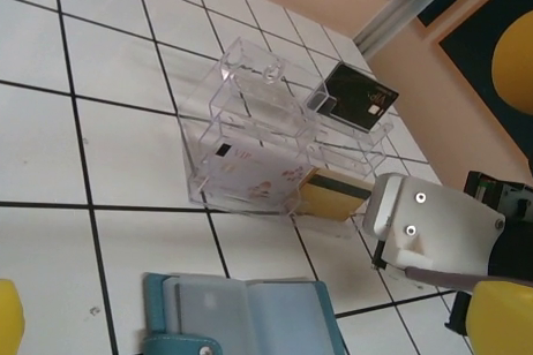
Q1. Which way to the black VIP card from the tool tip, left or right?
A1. right

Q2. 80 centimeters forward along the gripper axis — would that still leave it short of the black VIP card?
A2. No

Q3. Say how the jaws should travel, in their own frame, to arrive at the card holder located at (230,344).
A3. 0.8 centimeters left; 17.9 centimeters down; 13.5 centimeters forward

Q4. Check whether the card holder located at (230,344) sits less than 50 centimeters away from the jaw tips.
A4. Yes

